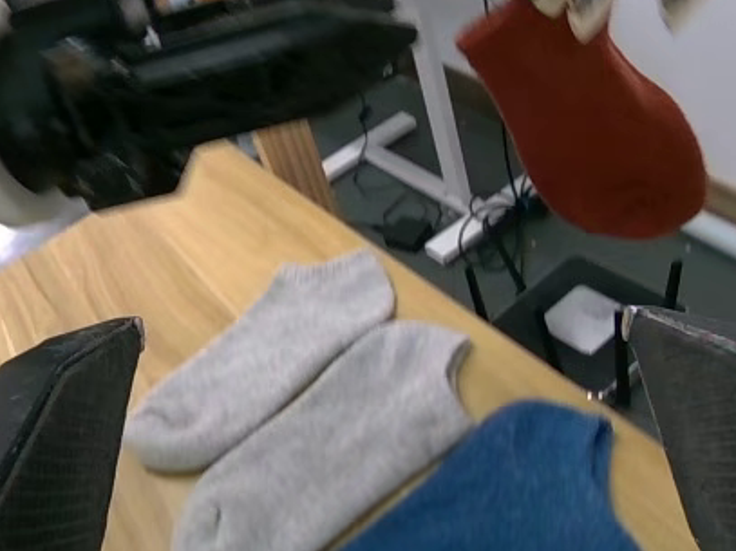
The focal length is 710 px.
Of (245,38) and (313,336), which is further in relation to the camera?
(313,336)

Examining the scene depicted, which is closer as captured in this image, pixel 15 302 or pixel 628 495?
pixel 628 495

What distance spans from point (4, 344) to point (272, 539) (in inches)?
11.90

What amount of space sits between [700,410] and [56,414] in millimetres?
75

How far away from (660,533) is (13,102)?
0.281 m

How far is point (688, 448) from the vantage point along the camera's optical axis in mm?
92

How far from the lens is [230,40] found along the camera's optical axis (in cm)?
17.1

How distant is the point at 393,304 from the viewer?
0.432 meters

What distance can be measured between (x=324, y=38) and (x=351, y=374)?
0.251m

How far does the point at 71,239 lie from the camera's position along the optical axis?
1.960ft

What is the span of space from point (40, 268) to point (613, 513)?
18.88 inches

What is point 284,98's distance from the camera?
177 millimetres

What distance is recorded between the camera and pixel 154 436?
15.43 inches

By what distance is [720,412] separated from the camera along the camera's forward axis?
0.084m

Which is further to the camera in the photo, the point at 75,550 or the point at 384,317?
the point at 384,317

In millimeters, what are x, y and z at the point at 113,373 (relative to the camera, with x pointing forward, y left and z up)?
(92, 34, -13)

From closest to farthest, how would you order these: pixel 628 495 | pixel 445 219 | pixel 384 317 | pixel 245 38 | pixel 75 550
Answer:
pixel 75 550, pixel 245 38, pixel 628 495, pixel 384 317, pixel 445 219

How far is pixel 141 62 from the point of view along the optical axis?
0.569 feet

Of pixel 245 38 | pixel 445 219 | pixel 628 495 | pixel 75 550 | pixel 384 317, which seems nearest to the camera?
pixel 75 550

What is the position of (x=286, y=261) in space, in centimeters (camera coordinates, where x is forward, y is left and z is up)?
(49.3, 5.7, 1.0)

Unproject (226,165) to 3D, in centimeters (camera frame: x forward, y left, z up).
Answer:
(61.7, 12.5, 9.8)

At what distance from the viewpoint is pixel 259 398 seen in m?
0.403

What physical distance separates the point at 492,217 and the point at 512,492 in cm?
108.4
